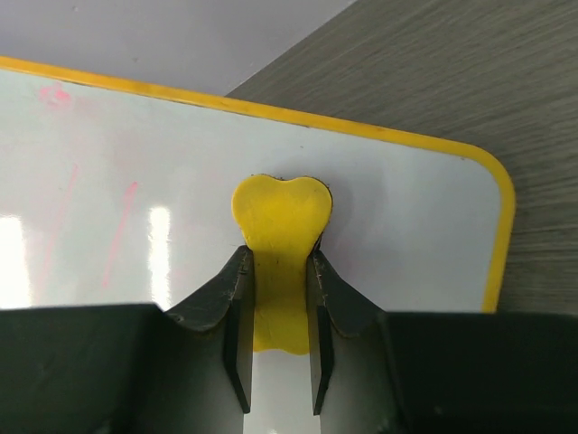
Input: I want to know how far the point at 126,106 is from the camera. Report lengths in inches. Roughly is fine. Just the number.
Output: 6
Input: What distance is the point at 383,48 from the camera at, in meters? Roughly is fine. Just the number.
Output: 0.25
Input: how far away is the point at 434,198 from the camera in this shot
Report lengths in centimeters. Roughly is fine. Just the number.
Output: 13
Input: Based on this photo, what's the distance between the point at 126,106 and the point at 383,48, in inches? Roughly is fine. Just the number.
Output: 7
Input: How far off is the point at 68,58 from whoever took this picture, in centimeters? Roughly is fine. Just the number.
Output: 39
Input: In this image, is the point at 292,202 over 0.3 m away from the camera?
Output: no
